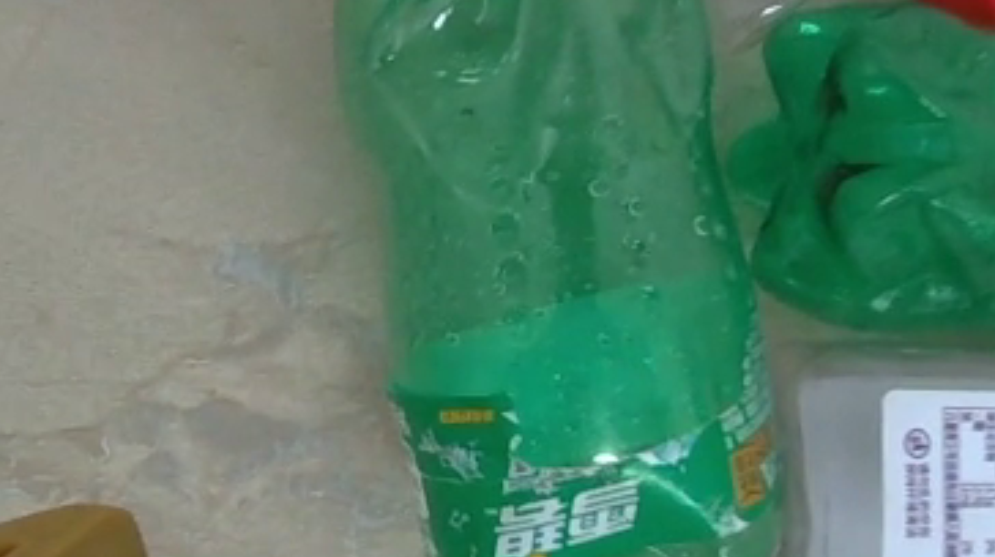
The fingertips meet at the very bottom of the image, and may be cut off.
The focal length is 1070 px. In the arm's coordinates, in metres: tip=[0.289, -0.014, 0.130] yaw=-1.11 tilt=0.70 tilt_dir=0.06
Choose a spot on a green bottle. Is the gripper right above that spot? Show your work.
Green bottle: pixel (580, 394)
Spot straight below the gripper: (503, 467)
Offset right in the image ≈ 0.010 m
Offset up in the image ≈ 0.011 m
Image right, in the arm's axes = (cos(yaw), sin(yaw)) = (cos(-1.11), sin(-1.11)) = (0.445, -0.896)
Image up, in the arm's axes = (-sin(yaw), cos(yaw)) = (0.896, 0.445)
Move = offset right × image right + offset up × image up = 0.010 × (0.445, -0.896) + 0.011 × (0.896, 0.445) = (0.014, -0.004) m
Target = tip + move = (0.289, -0.014) + (0.014, -0.004) = (0.303, -0.018) m
Distance to move = √(0.014² + (-0.004)²) = 0.015 m
Lined up (within 0.02 m)? 0.015 < 0.02, so yes
